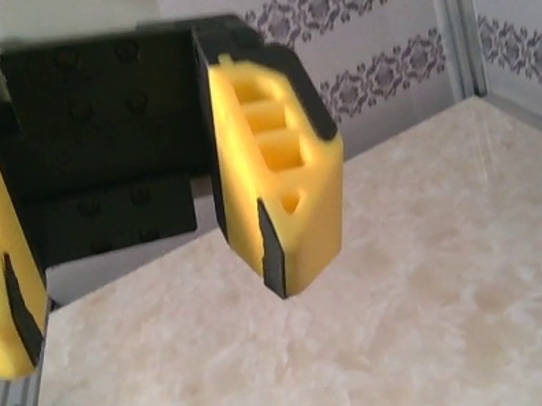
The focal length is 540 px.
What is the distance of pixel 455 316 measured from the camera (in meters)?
0.495

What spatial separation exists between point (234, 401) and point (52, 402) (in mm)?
249

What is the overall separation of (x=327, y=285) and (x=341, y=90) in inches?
12.99

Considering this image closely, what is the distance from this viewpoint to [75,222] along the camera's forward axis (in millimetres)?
170

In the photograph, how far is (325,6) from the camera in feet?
2.434

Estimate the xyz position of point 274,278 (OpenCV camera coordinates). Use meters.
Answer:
(0.001, 0.017, 0.123)

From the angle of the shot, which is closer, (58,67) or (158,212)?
(58,67)

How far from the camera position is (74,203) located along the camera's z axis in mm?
167

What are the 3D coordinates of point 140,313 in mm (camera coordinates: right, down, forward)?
(-169, 145, 700)

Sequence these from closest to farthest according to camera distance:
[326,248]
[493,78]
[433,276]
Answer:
[326,248] < [433,276] < [493,78]

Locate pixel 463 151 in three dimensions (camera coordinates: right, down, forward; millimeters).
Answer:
(252, -68, 699)

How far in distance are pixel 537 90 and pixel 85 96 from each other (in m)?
0.684

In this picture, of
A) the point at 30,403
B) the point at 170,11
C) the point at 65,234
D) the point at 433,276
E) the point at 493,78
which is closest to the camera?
the point at 65,234

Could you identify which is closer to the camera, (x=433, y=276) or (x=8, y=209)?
(x=8, y=209)

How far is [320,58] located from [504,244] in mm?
378

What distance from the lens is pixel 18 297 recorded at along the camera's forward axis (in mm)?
106

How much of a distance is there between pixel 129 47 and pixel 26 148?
0.134ft

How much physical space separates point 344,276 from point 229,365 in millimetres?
160

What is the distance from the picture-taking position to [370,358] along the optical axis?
1.628 ft

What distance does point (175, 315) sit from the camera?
66.8 centimetres

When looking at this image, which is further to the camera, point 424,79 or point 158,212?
point 424,79

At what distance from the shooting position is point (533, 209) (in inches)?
22.23

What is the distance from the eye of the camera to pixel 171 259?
0.774m
